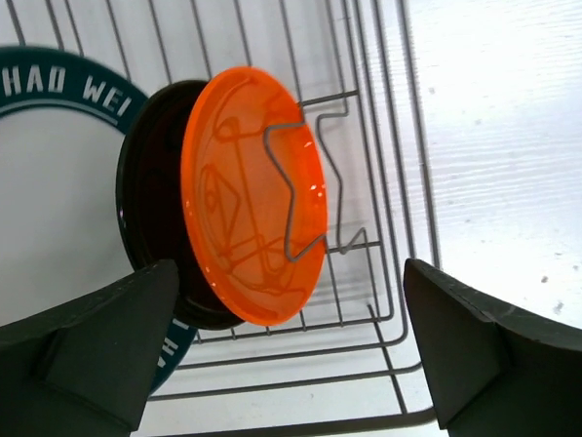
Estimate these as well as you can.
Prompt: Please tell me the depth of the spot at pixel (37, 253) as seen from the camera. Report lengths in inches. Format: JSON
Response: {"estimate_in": 7.8}

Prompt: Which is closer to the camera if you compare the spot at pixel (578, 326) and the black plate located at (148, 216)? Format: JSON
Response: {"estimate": "black plate located at (148, 216)"}

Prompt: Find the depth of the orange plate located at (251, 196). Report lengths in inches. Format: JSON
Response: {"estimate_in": 8.4}

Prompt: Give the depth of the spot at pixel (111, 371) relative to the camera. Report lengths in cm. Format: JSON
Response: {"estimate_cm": 9.9}

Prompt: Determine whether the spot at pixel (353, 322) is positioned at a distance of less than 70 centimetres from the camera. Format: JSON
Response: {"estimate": true}

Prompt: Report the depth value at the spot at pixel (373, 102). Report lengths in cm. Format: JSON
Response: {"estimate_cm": 28.3}

